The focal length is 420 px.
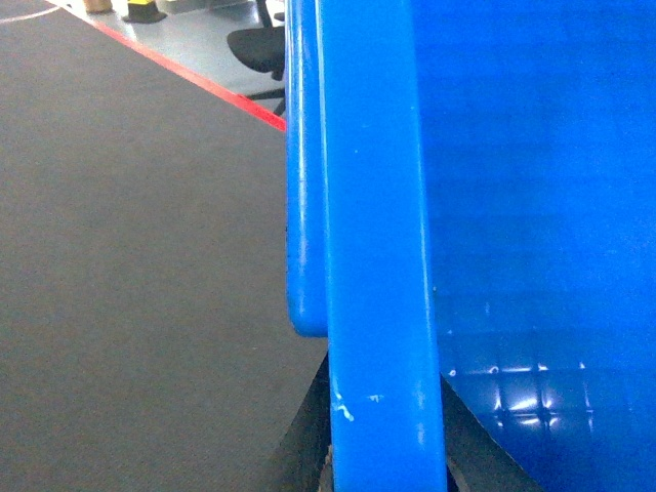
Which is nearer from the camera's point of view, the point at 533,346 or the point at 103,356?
the point at 533,346

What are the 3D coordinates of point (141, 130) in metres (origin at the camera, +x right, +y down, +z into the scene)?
(-0.349, -0.222, 0.731)

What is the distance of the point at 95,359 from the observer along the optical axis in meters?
0.37

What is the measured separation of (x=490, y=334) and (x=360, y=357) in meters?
0.17

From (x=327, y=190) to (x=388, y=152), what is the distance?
0.038 feet

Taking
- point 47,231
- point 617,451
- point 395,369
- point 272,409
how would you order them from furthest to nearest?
point 47,231, point 272,409, point 617,451, point 395,369

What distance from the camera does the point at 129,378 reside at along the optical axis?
35.6 cm

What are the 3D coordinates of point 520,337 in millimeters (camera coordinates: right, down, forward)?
(92, 42, 209)

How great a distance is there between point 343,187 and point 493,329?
17.4 centimetres

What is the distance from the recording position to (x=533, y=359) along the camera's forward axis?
0.679 feet

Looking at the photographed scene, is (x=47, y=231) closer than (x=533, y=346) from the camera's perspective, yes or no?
No

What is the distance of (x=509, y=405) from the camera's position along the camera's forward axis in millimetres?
204

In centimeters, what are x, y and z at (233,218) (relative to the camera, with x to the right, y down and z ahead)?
(-13.6, -4.7, 53.4)

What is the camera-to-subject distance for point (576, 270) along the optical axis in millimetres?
219

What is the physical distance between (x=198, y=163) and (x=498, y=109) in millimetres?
516

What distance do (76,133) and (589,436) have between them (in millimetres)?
845

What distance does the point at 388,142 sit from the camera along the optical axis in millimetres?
67

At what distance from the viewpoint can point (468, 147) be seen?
0.23 meters

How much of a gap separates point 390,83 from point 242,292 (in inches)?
15.08

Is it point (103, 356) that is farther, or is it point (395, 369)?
point (103, 356)

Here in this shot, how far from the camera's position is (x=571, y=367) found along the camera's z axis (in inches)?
8.10

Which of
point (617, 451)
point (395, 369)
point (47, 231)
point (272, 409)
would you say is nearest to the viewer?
point (395, 369)

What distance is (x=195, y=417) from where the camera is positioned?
33.3 centimetres
